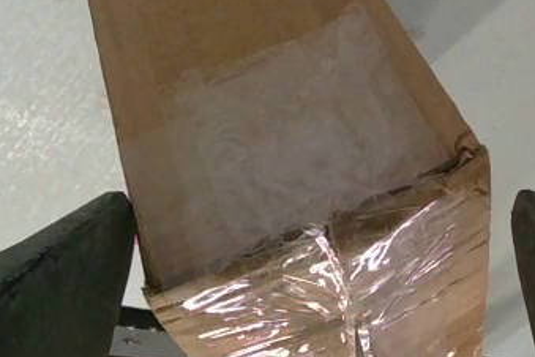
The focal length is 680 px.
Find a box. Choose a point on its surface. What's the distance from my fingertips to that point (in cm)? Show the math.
Where the fingertips would meet: pixel (321, 203), depth ≈ 14.9 cm
Box: pixel (306, 171), depth ≈ 14.2 cm
Ahead = object depth - fingertip depth = 14.2 - 14.9 = -0.7 cm
Right of the fingertips ≈ -0.3 cm
Down from the fingertips ≈ -0.7 cm
Distance = √(ahead² + right² + down²) = √((-0.7)² + (-0.3)² + (-0.7)²) = 1.0 cm
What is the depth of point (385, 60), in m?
0.155
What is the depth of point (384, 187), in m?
0.138
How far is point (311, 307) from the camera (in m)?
0.150
